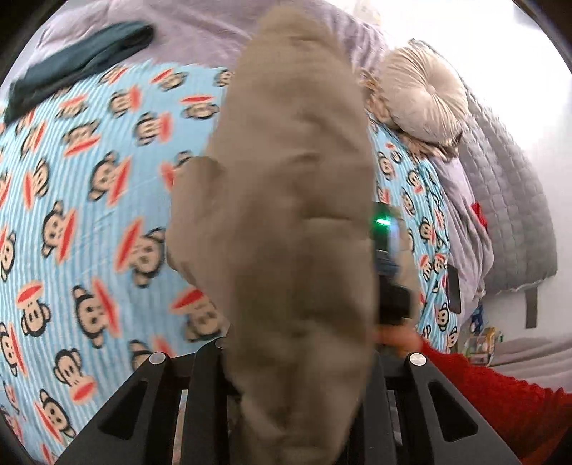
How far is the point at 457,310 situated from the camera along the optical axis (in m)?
0.53

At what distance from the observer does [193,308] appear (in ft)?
0.89

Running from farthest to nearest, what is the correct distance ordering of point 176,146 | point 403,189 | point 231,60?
point 403,189
point 231,60
point 176,146

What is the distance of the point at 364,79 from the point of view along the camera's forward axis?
0.62m

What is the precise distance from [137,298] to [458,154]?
1.14m

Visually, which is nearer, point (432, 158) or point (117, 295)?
point (117, 295)

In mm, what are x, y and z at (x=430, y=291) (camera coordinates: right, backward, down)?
(396, -504, 133)

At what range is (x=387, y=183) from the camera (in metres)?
0.54

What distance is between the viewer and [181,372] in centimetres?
6.6

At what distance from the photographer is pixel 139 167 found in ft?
0.89

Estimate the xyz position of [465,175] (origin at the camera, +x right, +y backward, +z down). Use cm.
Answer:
(87.9, -78.4, -33.7)

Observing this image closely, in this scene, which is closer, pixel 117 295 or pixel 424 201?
pixel 117 295

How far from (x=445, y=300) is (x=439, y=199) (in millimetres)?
352

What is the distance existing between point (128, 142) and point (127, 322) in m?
0.28

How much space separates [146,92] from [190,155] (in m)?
0.20

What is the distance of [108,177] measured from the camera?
0.793ft

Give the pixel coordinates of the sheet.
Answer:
(89, 214)

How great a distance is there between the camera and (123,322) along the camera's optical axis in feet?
0.72
